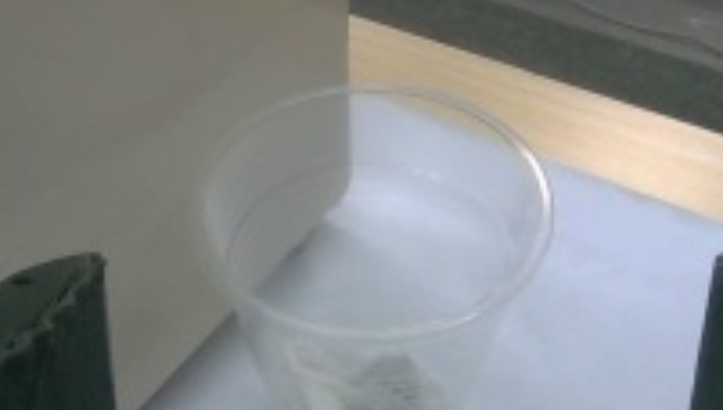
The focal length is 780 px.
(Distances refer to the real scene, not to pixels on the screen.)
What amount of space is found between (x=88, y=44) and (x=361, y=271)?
14.0 cm

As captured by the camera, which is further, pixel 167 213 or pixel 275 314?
pixel 167 213

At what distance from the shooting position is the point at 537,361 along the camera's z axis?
0.784 feet

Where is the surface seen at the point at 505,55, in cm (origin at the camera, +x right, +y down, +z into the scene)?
(26.1, -27.1, 145.2)

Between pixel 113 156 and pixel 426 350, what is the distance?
0.247ft

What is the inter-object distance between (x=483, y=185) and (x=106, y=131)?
8.5cm

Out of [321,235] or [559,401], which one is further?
[321,235]

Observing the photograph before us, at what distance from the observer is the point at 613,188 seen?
29.2cm

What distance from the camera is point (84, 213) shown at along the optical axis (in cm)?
15.8

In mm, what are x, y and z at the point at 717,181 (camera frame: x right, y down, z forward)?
(144, -9, 323)

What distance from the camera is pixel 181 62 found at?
0.551 ft

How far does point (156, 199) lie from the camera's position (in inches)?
6.99

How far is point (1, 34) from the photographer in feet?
0.413

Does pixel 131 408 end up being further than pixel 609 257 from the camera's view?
No

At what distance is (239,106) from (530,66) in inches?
51.08

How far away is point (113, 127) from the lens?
0.513ft

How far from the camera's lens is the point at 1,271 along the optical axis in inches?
5.67
